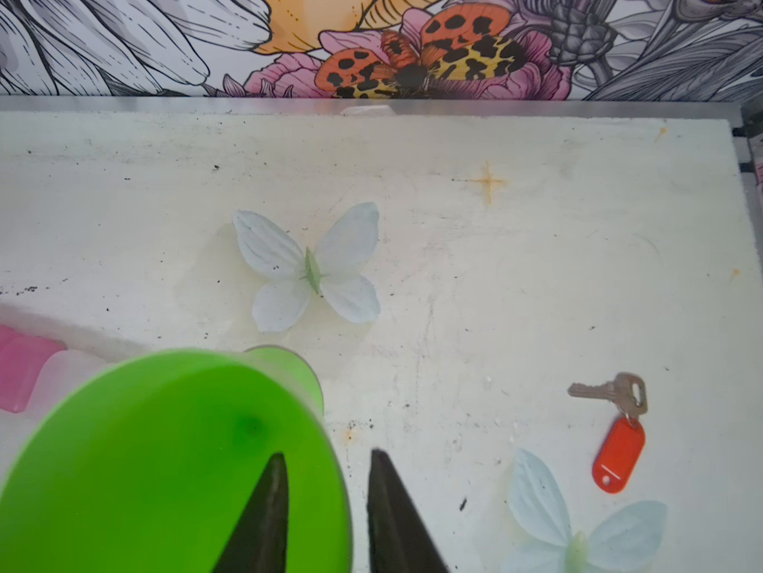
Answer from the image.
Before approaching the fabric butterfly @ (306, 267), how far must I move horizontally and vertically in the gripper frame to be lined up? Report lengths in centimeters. left: 1.7cm / down: 3.6cm
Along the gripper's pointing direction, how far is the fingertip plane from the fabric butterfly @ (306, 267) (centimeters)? 16.8cm
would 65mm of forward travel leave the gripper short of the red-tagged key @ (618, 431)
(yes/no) yes
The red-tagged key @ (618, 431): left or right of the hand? right
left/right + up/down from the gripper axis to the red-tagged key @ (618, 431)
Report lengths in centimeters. right: 19.3cm / down: 12.1cm
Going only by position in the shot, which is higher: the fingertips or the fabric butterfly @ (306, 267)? the fabric butterfly @ (306, 267)
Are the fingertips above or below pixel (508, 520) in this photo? above
